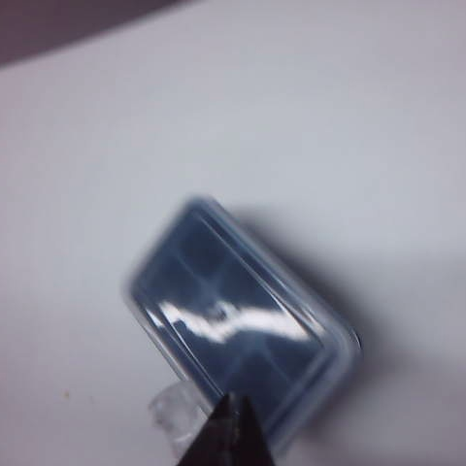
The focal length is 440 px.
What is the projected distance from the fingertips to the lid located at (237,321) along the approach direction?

0.080 m.

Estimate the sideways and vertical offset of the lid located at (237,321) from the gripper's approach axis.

0.010 m left, then 0.051 m down.

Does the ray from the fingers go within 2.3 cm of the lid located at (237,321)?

No.

